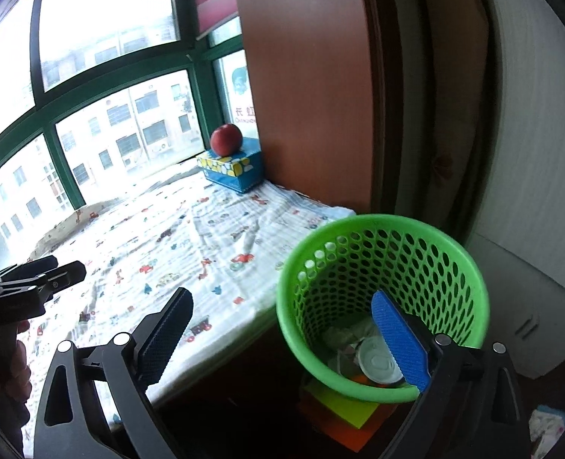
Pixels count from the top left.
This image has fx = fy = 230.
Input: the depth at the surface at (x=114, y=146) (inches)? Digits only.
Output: 25.6
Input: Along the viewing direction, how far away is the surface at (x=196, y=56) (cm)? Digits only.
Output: 66.1
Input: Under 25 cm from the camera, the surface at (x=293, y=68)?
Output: nope
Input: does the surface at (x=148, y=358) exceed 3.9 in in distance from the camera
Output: nope
